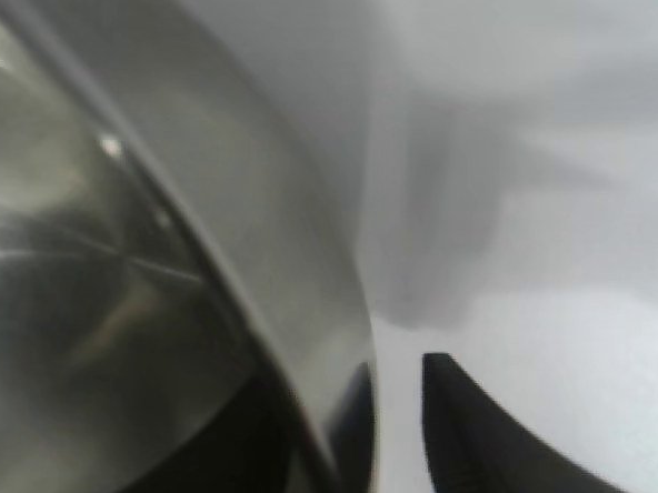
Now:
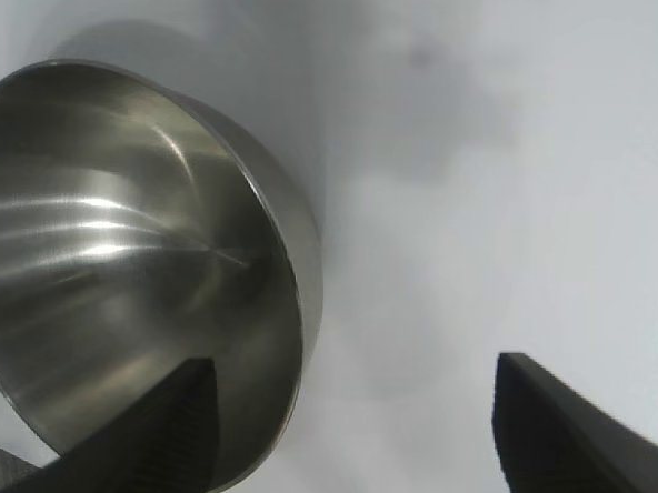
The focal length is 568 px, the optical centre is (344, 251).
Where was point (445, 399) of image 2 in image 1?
out of view
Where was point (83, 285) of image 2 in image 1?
out of view
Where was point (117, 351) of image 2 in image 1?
out of view
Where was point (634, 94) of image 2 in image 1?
out of view
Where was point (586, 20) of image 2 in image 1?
out of view
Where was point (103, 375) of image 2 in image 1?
out of view
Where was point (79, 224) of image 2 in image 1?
out of view
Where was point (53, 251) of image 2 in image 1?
out of view
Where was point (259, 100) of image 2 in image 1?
out of view
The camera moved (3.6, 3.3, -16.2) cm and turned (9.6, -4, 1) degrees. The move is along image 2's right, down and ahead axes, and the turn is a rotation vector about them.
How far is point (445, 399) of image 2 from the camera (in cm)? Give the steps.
Match in image 1: out of view, so can't triangulate
Estimated depth ≈ 29.9 cm
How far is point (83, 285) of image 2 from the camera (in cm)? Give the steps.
Match in image 1: out of view, so can't triangulate
Estimated depth ≈ 33.2 cm
